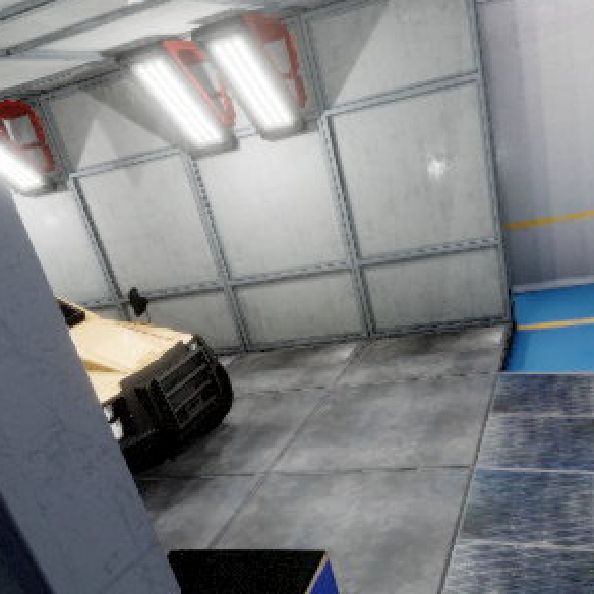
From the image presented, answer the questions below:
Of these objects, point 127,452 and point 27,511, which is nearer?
point 27,511

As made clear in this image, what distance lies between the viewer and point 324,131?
28.6 feet

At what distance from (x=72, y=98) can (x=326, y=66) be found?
3.70 meters

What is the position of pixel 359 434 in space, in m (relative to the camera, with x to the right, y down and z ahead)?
(0.63, 1.41, 6.39)

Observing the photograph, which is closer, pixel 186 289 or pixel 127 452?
pixel 127 452

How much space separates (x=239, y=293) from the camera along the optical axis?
995 centimetres

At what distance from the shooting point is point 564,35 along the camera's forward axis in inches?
362

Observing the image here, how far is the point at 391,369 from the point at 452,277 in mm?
1624

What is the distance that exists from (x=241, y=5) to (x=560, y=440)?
16.8ft

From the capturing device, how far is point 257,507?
5503mm

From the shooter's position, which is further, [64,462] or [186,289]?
[186,289]

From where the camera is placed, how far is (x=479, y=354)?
25.0 feet

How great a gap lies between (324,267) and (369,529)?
4992 mm

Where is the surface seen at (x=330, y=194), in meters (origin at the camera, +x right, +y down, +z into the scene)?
(0.48, -1.24, 8.97)

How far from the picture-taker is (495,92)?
9698 mm

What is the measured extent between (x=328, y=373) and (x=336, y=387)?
56 cm

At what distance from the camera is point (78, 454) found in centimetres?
139

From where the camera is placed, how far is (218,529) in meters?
5.31

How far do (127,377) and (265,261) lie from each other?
4.19m

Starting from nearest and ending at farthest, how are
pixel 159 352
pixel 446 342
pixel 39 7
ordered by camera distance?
pixel 39 7 → pixel 159 352 → pixel 446 342

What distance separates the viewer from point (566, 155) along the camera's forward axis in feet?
31.3

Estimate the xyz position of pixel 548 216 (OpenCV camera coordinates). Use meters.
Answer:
(3.78, -1.13, 9.84)

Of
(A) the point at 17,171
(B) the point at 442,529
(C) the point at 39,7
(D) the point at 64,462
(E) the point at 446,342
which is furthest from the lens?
(A) the point at 17,171
